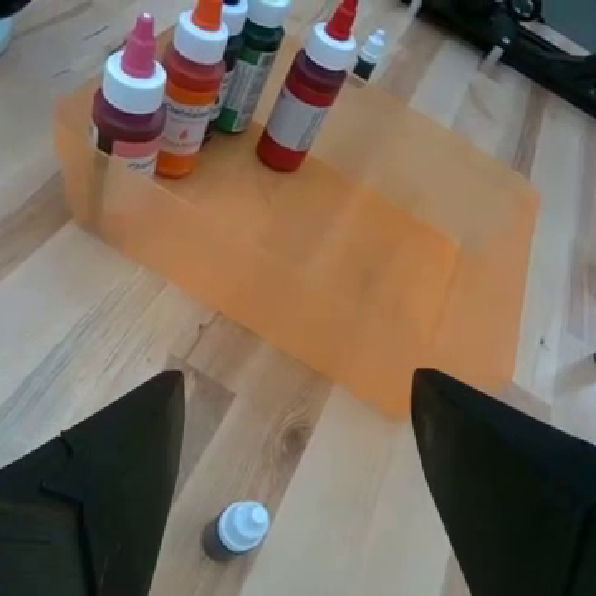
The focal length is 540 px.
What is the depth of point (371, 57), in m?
0.459
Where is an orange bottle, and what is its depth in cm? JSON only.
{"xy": [192, 60], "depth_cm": 27.5}
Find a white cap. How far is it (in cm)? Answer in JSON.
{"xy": [244, 519], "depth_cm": 20.2}
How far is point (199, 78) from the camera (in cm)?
28.2
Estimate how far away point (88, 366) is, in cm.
25.7
